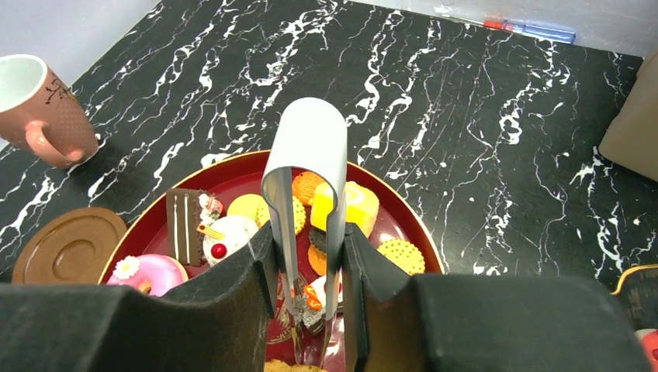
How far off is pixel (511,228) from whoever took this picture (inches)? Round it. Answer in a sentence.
Measured from the camera, pixel (511,228) is 13 in away.
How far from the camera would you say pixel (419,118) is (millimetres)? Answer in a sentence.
The estimated depth of pixel (419,118) from the camera is 402 mm.
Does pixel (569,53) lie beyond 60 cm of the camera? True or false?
false
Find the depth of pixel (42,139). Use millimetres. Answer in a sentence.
The estimated depth of pixel (42,139) from the camera is 306 mm.
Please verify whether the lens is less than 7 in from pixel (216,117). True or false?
false
